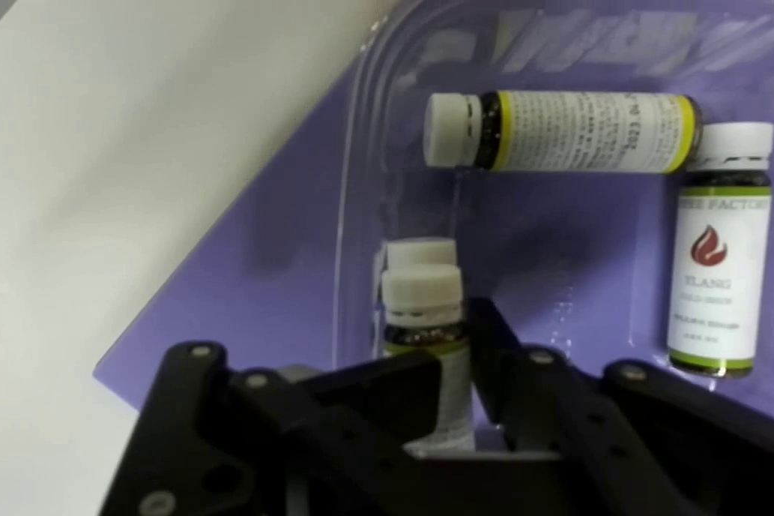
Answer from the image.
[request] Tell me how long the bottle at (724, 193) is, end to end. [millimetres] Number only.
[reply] 82
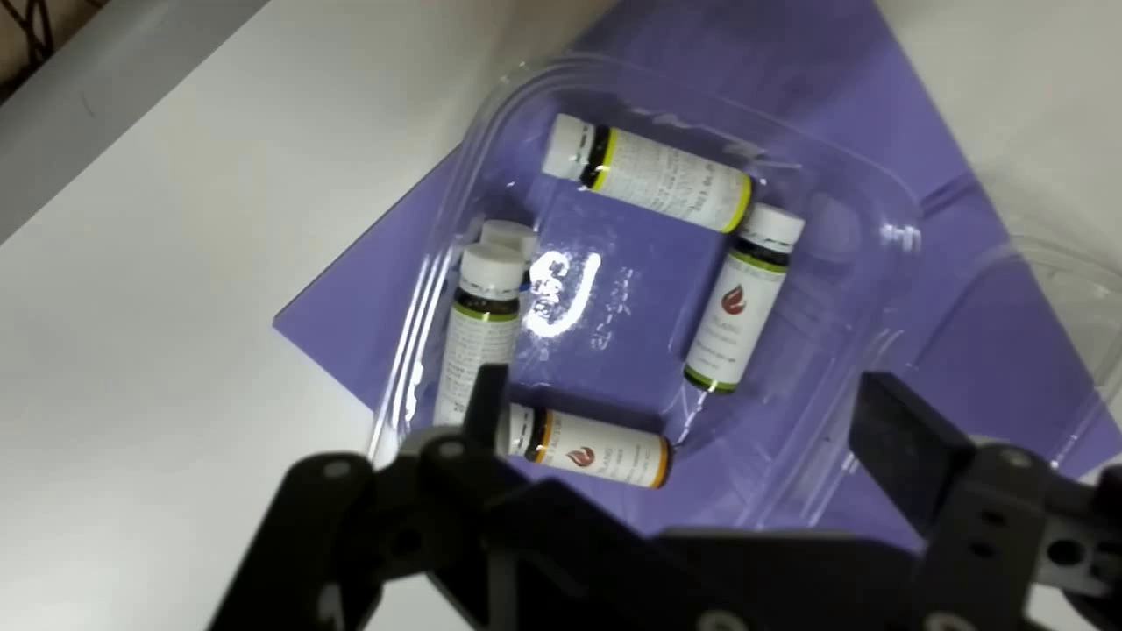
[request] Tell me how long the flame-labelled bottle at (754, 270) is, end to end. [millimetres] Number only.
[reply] 80
